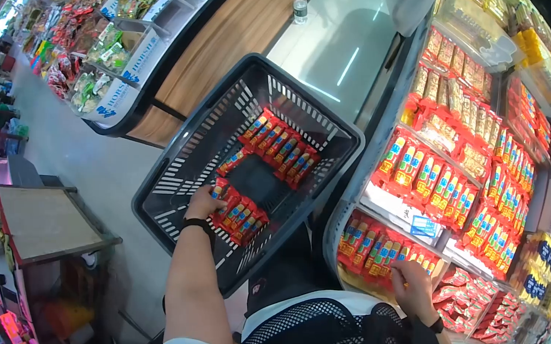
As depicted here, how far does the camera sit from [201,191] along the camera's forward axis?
0.57 metres

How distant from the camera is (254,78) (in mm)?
499

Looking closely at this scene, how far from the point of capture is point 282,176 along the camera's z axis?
0.65 meters

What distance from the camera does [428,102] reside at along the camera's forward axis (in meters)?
0.40

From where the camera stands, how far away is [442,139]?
39.8 cm

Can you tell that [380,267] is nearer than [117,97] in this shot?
Yes

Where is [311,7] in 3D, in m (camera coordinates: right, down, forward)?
(0.248, -1.184, 1.303)

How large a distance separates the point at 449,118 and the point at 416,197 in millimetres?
202

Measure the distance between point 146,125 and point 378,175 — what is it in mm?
805

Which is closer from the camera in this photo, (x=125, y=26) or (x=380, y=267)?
(x=380, y=267)

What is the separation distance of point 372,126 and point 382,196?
19.3 cm

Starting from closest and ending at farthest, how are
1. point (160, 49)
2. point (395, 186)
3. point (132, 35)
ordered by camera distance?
point (395, 186), point (132, 35), point (160, 49)

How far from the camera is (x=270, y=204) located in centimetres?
67.5

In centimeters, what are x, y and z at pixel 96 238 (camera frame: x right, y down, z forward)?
(-121.0, 44.1, 112.9)

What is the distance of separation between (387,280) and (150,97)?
0.90 m

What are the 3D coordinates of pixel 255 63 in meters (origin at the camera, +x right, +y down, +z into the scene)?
(-0.045, -0.240, 0.459)

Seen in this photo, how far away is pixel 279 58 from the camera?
1.32 m

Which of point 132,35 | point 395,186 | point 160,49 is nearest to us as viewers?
point 395,186

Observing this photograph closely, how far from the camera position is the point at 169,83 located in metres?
0.74

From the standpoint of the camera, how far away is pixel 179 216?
22.41 inches

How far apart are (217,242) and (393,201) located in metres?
0.47

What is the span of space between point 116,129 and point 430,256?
106.4 centimetres
